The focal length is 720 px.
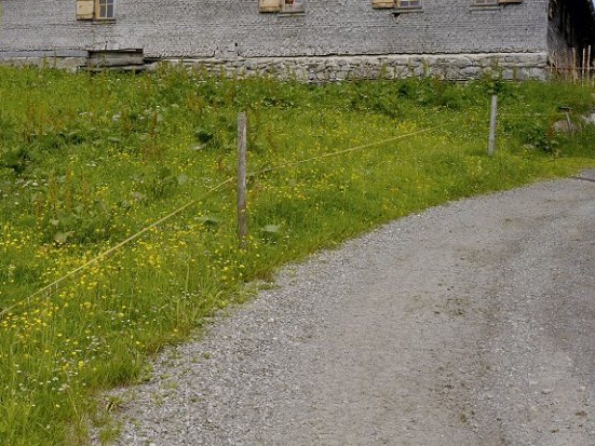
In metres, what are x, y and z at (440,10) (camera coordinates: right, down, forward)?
(4.55, -6.79, 22.69)

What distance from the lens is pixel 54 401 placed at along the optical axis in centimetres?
561

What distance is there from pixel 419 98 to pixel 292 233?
448 inches

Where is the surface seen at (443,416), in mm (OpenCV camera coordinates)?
(1151, 1517, 5991)

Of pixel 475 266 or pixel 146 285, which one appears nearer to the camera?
pixel 146 285

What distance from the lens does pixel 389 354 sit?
7.02 m

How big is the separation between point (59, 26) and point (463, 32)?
14859 millimetres

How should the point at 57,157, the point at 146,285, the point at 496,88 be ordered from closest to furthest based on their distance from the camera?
the point at 146,285
the point at 57,157
the point at 496,88

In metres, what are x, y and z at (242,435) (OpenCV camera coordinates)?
(-0.42, 1.59, 5.64)

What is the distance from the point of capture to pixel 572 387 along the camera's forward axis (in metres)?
6.48

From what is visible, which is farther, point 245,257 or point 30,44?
point 30,44

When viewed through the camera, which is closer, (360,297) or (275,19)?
(360,297)

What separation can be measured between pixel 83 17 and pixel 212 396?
22986 millimetres

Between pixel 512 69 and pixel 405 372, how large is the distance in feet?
57.1

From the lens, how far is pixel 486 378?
662cm

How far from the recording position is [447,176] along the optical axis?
1411 centimetres

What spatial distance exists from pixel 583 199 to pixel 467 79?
31.2ft

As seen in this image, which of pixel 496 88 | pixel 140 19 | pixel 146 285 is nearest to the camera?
pixel 146 285

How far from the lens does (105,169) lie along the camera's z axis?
12.1 meters

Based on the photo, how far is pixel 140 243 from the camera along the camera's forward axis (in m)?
8.69

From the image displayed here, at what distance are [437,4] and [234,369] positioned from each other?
18.8 meters

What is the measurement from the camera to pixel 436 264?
31.5ft

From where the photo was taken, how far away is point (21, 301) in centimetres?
677
